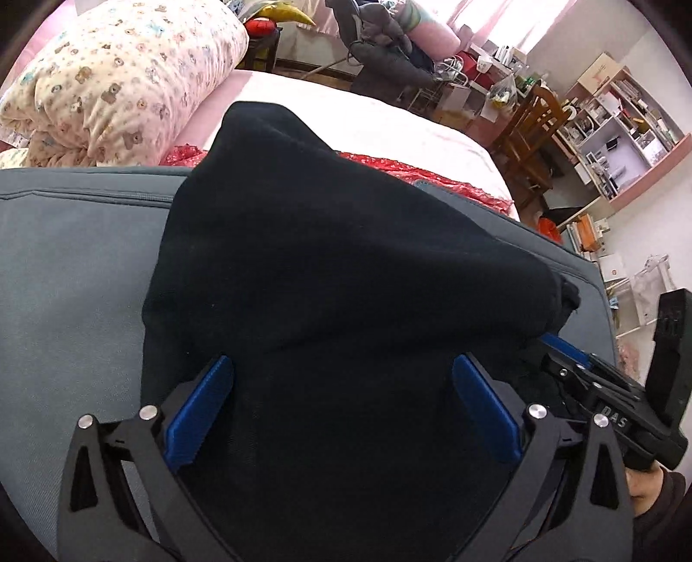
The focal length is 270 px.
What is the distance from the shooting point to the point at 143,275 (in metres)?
0.107

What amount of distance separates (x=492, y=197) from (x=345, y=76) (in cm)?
160.0

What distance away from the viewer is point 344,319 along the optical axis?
10.6cm

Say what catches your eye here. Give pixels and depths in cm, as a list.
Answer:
- black pants [346, 259]: 10.6 cm

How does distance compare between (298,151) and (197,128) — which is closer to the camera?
(298,151)

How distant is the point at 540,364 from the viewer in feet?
0.484

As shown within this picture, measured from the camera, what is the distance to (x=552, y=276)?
0.133 metres

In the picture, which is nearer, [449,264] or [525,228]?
[449,264]

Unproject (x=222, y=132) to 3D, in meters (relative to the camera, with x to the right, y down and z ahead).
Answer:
(-0.064, -0.079, 0.110)

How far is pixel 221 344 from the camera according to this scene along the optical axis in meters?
0.104

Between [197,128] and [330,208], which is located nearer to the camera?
[330,208]

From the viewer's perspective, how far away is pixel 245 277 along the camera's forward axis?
0.104 metres

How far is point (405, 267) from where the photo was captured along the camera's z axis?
109 millimetres

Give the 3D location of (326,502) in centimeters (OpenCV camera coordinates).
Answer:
(-0.8, 9.2, 8.3)

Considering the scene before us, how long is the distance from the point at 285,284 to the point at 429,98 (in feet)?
6.456

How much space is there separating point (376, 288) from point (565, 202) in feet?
9.073

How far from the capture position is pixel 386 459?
96mm
